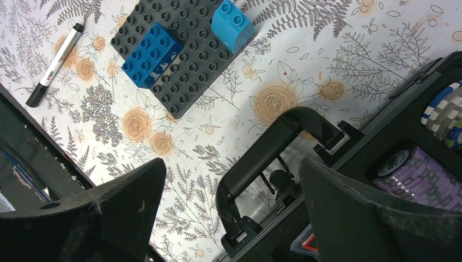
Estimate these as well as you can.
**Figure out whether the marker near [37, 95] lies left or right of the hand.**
Left.

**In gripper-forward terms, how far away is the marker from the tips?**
166 mm.

